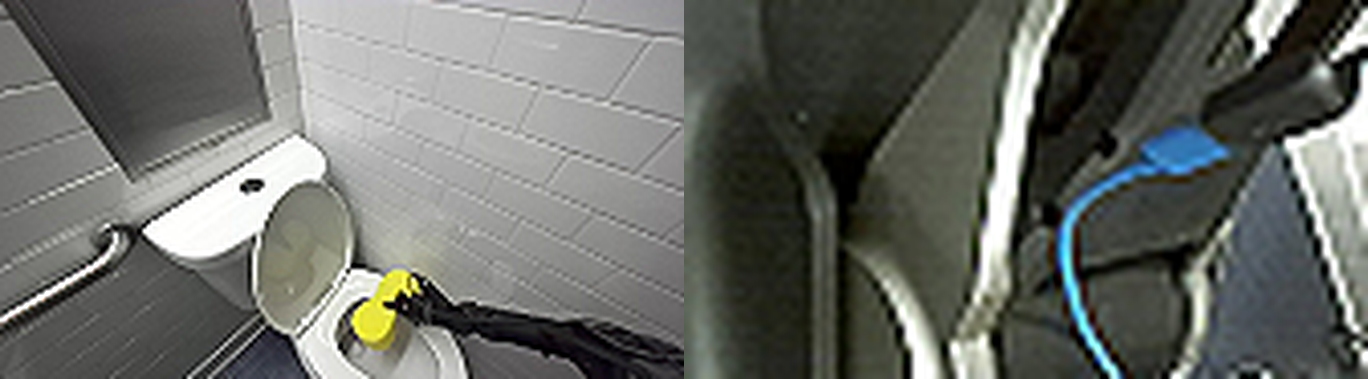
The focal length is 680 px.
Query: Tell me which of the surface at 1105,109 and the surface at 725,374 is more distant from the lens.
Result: The surface at 725,374 is further.
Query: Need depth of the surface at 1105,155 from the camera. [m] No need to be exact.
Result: 0.22 m or so.
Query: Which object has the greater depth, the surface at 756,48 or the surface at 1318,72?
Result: The surface at 756,48, it's more distant.
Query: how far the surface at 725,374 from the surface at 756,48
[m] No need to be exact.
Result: I get 0.13 m.
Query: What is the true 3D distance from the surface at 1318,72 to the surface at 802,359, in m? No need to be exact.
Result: Looks like 0.20 m.
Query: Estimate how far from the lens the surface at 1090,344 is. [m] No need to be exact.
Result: Around 0.27 m.
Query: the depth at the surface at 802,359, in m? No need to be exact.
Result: About 0.25 m.
